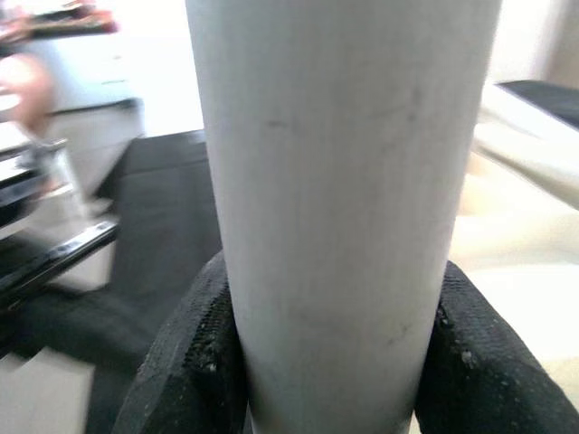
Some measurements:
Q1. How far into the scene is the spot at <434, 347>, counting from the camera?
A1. approximately 6.2 centimeters

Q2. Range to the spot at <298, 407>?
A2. approximately 6.1 centimeters

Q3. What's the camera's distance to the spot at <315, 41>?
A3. approximately 4.5 centimeters

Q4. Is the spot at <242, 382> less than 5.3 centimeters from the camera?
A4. no

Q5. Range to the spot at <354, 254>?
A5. approximately 5.0 centimeters

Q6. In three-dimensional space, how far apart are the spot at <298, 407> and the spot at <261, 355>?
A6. approximately 1.1 centimeters

